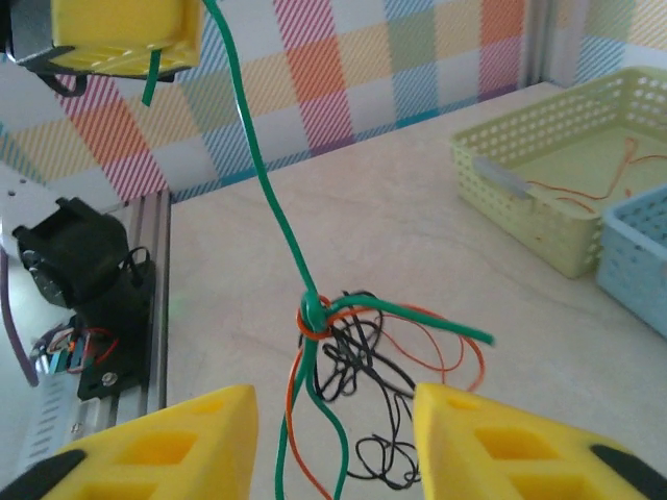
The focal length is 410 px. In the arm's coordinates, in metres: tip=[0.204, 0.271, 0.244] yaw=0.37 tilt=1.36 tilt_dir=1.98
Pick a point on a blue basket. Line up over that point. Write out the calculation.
Blue basket: at (633, 265)
Going straight down, the gripper lands: below the picture
Gap right in the picture ≈ 0.214 m
Gap up in the picture ≈ 0.194 m
Picture right, in the arm's axes = (cos(yaw), sin(yaw)) = (cos(0.37), sin(0.37)) = (0.932, 0.362)
Picture up, in the arm's axes = (-sin(yaw), cos(yaw)) = (-0.362, 0.932)
Move = gap right × picture right + gap up × picture up = 0.214 × (0.932, 0.362) + 0.194 × (-0.362, 0.932) = (0.129, 0.258) m
Goal = tip + move = (0.204, 0.271) + (0.129, 0.258) = (0.333, 0.529) m
Distance to move = √(0.129² + 0.258²) = 0.288 m
Lined up already (within 0.02 m)? 0.288 ≥ 0.02, so no
